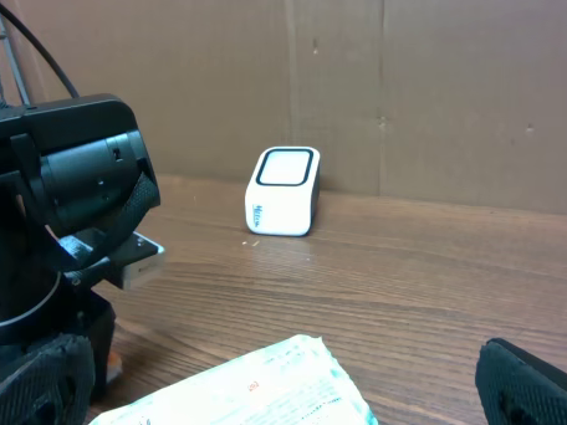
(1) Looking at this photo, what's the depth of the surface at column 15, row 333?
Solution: The surface at column 15, row 333 sits about 23.2 centimetres away.
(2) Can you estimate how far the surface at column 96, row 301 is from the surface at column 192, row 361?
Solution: They're about 11.9 centimetres apart.
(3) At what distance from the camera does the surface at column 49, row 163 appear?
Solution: Approximately 20.3 centimetres.
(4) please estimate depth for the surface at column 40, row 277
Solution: Close to 23.3 centimetres.
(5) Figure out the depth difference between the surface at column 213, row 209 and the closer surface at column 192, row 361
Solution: Close to 29.7 centimetres.
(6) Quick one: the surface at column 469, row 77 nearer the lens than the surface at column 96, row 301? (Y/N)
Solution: N
